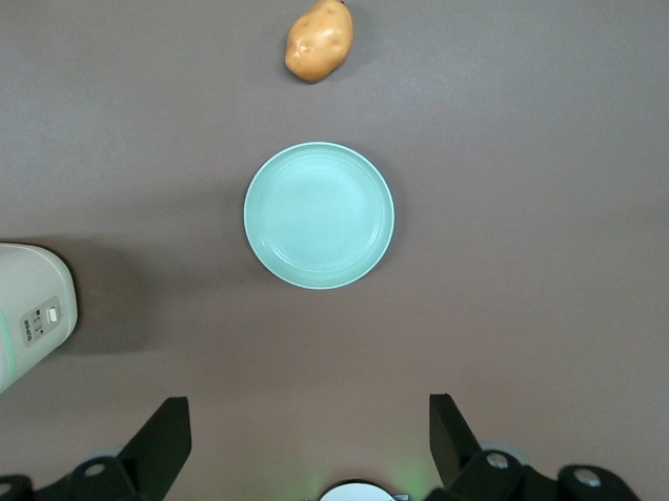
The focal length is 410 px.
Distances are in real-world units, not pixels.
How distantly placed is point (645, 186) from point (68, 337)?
34.02 inches

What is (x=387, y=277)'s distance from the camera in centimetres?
58.5

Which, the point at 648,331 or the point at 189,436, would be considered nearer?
the point at 189,436

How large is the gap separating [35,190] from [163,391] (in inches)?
13.73

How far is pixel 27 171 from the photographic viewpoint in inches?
21.68

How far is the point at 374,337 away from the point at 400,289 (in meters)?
0.09

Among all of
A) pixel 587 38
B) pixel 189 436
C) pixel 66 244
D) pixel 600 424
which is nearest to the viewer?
pixel 189 436

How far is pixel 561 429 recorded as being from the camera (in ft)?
2.15

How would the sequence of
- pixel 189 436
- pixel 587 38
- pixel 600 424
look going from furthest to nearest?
pixel 600 424, pixel 587 38, pixel 189 436

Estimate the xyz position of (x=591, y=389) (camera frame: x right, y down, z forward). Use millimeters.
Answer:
(409, 221, 633)

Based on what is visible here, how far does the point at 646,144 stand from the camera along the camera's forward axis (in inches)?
20.76

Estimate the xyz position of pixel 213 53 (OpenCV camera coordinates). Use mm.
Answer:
(-152, -248, 506)

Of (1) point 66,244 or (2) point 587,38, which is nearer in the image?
(2) point 587,38

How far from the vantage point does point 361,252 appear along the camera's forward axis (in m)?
0.56

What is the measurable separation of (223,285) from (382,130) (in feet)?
1.02

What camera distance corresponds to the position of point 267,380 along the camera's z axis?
0.64 metres

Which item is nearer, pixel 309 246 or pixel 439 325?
pixel 309 246

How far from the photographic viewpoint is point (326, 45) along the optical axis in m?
0.45

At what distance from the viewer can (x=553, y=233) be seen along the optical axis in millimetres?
563

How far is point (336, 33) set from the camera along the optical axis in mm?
451

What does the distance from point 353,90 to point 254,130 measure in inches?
5.47

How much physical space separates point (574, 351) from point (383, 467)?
364 millimetres

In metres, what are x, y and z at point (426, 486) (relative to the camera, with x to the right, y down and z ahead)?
(0.159, 0.409, 0.691)
